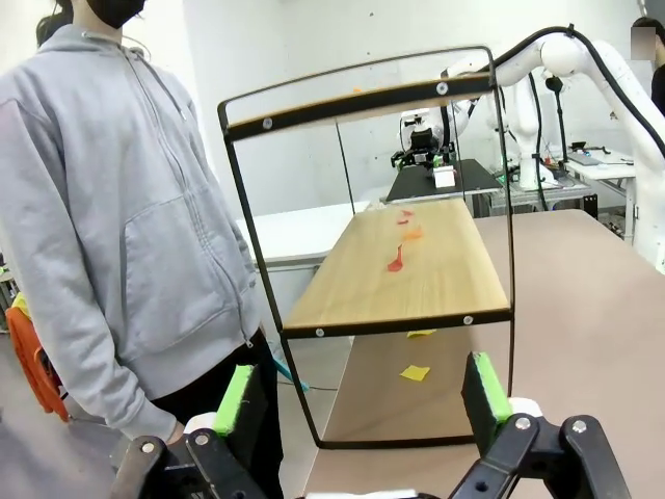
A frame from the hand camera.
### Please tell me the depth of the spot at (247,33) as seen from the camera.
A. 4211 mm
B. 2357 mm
B. 2357 mm

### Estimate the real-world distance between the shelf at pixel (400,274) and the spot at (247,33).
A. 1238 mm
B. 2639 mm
B. 2639 mm

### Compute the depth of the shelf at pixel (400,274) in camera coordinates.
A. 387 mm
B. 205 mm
A. 387 mm

